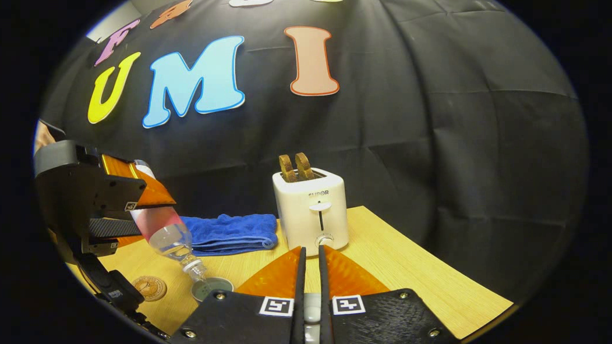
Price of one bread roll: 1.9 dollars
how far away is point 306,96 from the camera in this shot Around 515 millimeters.
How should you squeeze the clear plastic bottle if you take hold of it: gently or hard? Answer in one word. Gently
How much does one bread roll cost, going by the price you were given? One bread roll costs 1.9 dollars.
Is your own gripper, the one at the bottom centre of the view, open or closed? Nearly or fully closed
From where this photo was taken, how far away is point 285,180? Around 399 millimeters.
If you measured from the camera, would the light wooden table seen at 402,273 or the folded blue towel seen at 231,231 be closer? The light wooden table.
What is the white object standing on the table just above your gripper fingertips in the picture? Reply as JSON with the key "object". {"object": "toaster"}
